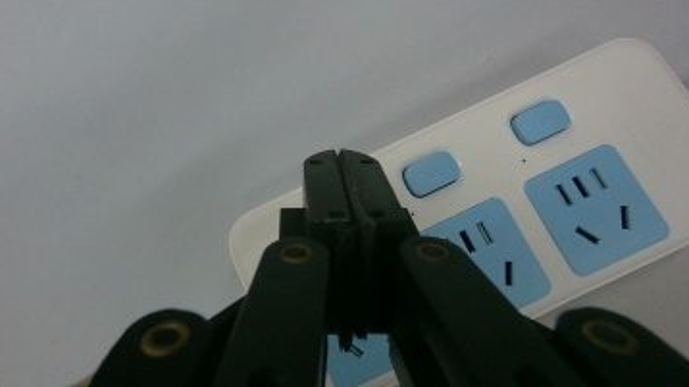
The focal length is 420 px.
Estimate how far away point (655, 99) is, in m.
0.146
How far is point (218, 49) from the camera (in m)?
0.197
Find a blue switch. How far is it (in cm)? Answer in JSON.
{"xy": [543, 120], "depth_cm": 14.3}
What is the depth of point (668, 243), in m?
0.134
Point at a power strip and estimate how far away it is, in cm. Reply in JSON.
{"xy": [549, 180], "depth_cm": 14.0}
